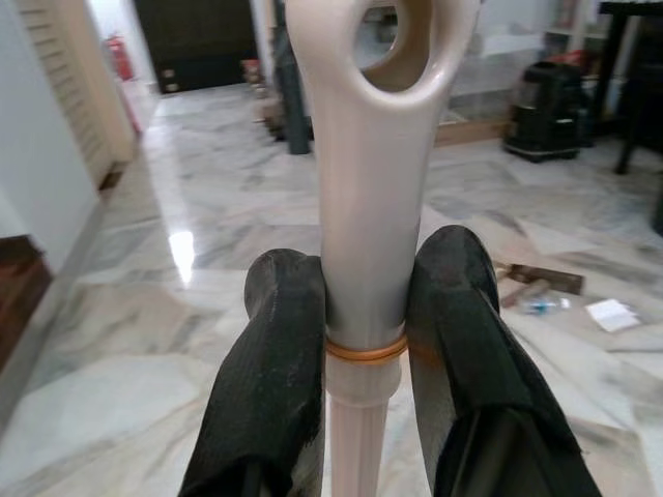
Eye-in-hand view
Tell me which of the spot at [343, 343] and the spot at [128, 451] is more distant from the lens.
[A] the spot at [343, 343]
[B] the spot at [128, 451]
B
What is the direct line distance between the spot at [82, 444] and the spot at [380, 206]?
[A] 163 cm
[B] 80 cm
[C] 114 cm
C
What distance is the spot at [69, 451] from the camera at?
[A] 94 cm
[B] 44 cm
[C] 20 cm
A
